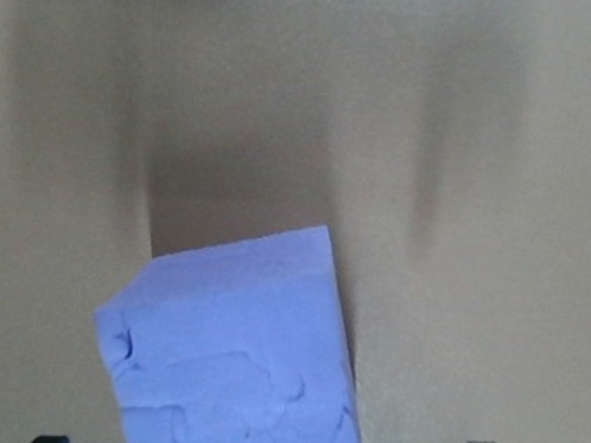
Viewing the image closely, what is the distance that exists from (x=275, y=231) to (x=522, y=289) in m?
0.08

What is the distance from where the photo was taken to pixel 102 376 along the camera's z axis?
0.758ft

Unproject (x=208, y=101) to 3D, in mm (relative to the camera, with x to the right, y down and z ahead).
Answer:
(-27, -38, 212)

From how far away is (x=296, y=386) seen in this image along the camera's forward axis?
0.17 meters

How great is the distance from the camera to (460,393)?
229 millimetres

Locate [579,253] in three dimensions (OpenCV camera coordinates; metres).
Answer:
(0.094, 0.011, 0.218)

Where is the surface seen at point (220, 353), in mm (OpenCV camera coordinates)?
(-18, 33, 165)

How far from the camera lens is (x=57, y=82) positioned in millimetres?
213

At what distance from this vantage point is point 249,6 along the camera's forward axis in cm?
20.7

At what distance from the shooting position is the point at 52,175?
0.22 m

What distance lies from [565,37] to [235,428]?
0.498ft

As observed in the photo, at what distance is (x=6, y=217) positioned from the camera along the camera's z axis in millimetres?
221

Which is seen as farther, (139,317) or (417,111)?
(417,111)

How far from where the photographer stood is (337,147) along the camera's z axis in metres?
0.21

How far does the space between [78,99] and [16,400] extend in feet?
0.35

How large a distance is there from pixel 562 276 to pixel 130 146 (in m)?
0.15

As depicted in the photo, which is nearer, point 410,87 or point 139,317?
point 139,317

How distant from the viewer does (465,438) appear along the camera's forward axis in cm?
23.2

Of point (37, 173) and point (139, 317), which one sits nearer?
point (139, 317)

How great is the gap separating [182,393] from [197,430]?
0.01 meters

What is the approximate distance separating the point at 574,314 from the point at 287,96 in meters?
0.12
